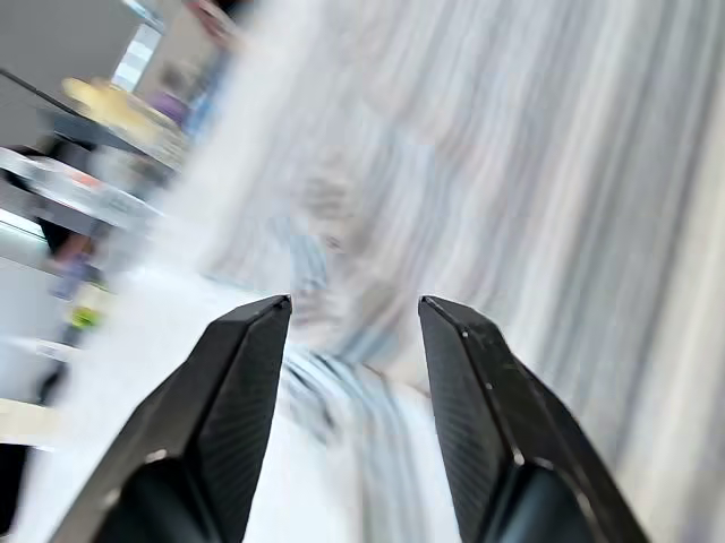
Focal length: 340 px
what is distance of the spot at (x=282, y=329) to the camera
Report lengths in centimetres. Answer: 9.5 centimetres.
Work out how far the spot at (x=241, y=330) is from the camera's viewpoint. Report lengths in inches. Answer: 2.8 inches.
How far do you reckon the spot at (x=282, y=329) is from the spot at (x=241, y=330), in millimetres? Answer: 24 millimetres.
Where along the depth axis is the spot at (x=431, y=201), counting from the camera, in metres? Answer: 0.168 metres.
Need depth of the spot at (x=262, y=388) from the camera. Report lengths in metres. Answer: 0.078 metres.
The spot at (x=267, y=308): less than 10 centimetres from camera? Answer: Yes.
